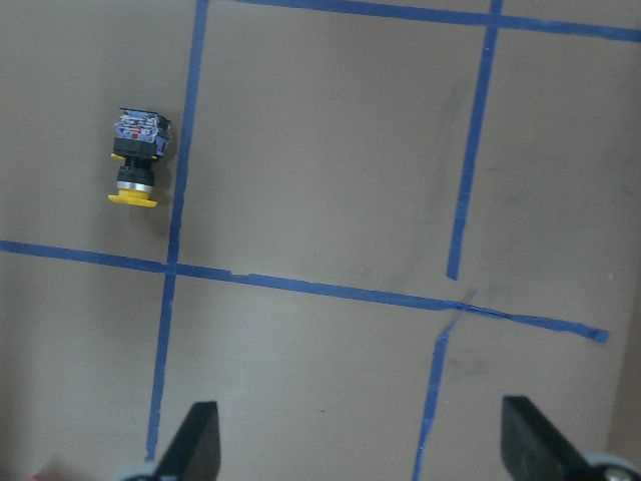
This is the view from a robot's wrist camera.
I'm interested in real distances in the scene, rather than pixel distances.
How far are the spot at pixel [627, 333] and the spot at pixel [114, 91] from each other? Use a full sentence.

The actual distance between the spot at pixel [627, 333] and the spot at pixel [114, 91] is close to 19.1 inches.

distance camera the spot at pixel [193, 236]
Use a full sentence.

Along the camera's viewing axis, the spot at pixel [193, 236] is 16.2 inches out.

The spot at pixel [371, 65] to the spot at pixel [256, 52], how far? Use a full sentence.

The spot at pixel [371, 65] and the spot at pixel [256, 52] are 3.8 inches apart.

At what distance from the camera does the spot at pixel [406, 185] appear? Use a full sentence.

In this image, the depth of the spot at pixel [406, 185] is roughly 15.5 inches.

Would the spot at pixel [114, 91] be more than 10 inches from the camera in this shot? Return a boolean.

true

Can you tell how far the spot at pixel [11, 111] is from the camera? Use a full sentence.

The estimated depth of the spot at pixel [11, 111] from the camera is 16.3 inches.

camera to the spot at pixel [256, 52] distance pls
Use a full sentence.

From the viewpoint of this photo, the spot at pixel [256, 52] is 15.5 inches away.

